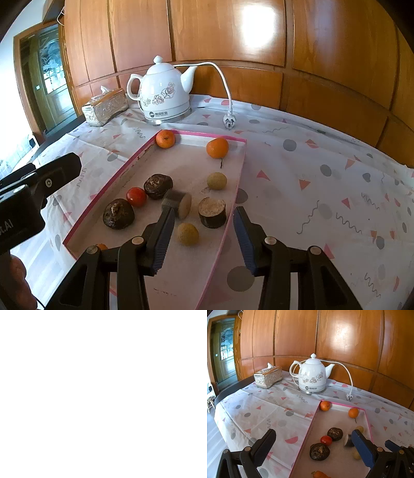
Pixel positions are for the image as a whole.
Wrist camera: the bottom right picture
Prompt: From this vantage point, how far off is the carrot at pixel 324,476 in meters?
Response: About 0.122 meters

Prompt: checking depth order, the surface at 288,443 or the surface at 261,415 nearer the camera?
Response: The surface at 288,443

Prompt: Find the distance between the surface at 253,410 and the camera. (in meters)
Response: About 0.327 meters

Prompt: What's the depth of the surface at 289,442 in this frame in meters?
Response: About 0.217 meters

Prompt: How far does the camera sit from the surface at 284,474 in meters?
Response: About 0.136 meters

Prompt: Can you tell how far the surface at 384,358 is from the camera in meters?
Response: About 0.360 meters

